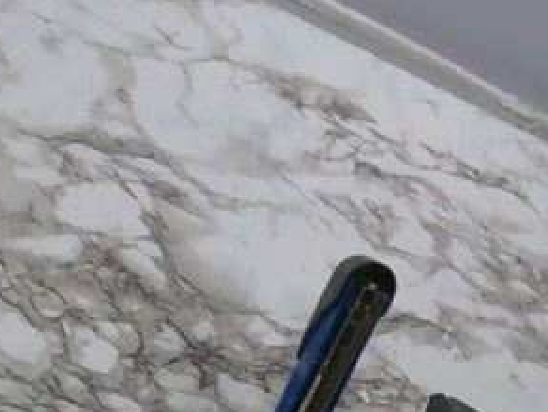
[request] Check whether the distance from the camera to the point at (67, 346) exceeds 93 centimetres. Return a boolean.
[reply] False
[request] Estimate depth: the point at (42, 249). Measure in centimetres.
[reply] 47.8 centimetres
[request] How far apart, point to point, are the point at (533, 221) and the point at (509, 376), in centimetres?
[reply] 15.1 centimetres
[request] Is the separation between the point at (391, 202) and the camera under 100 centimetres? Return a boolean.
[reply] True
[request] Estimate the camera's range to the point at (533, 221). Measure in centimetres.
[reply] 67.1 centimetres
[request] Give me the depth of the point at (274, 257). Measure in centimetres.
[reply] 54.4 centimetres
